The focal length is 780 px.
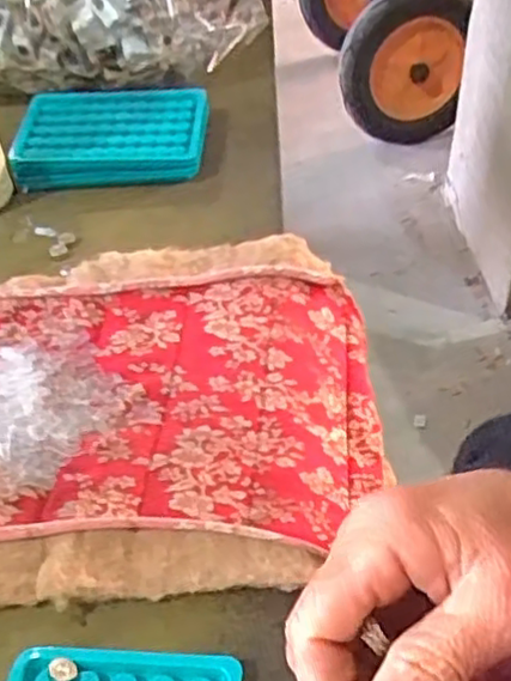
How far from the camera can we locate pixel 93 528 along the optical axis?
0.342 meters

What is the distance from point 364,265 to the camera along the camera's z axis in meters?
1.654

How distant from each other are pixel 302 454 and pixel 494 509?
14.3cm

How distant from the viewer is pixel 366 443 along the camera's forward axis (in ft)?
1.330

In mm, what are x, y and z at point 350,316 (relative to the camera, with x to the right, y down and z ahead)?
(56, -11, 474)

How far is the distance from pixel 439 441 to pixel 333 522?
0.949 meters

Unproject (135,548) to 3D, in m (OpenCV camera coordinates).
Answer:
(-0.054, 0.095, 0.339)

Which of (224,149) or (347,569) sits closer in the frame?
(347,569)

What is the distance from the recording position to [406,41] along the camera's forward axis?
5.731ft

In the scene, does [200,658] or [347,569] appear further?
[200,658]

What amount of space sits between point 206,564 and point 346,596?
0.340ft

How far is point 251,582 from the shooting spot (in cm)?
32.2

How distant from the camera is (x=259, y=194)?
0.547 meters

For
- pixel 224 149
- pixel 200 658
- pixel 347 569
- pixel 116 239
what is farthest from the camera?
pixel 224 149

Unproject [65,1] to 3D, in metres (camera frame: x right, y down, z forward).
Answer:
(-0.142, -0.244, 0.639)

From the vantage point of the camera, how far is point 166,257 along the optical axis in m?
0.487

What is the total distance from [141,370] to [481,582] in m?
0.238

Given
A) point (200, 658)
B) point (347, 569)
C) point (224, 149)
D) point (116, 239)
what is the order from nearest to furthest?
1. point (347, 569)
2. point (200, 658)
3. point (116, 239)
4. point (224, 149)

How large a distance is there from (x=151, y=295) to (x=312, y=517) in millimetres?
179

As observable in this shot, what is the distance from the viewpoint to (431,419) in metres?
1.304

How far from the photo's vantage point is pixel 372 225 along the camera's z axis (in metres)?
1.776

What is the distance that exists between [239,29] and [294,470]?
1.421ft
